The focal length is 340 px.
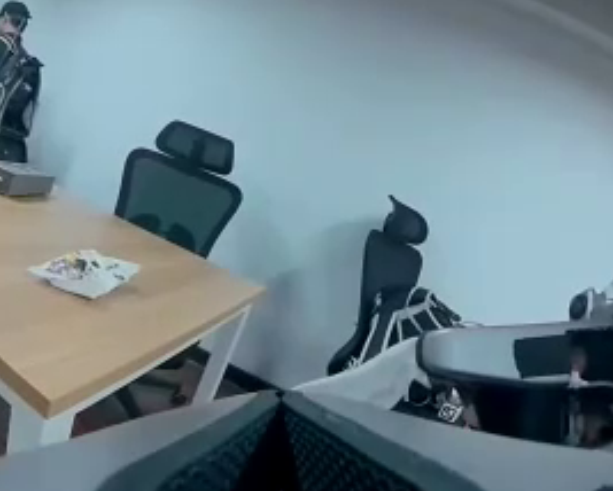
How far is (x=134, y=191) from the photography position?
1.351 metres

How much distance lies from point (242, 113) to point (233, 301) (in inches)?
55.33

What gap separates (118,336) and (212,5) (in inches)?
87.55

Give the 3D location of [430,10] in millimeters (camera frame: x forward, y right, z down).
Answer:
(1705, 735, -1332)

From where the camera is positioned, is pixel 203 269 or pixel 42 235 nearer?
pixel 42 235

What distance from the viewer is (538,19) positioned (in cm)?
162.4

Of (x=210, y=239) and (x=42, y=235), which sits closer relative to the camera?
(x=42, y=235)

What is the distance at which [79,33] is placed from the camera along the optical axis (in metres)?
1.989

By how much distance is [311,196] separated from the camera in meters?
1.821

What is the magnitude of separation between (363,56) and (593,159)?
1.422m

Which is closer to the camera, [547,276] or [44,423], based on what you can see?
[44,423]

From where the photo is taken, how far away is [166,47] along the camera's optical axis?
1.905 m

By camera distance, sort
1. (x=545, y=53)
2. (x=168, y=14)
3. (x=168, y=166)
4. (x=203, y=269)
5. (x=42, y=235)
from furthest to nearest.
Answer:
1. (x=168, y=14)
2. (x=545, y=53)
3. (x=168, y=166)
4. (x=203, y=269)
5. (x=42, y=235)

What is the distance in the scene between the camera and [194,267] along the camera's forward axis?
923 mm

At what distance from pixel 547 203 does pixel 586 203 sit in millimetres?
256

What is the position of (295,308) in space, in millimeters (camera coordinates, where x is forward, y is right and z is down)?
(1828, -58, 337)

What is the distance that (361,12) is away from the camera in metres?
1.754

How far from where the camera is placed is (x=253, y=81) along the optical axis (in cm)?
184.2

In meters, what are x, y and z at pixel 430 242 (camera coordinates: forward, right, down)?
(1.766, 0.644, -0.015)

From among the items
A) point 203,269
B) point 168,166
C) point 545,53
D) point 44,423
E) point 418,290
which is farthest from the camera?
point 545,53

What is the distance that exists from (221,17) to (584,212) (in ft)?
7.908

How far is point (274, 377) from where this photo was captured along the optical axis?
1.829 metres

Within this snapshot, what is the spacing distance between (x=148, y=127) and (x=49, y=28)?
57.25 inches
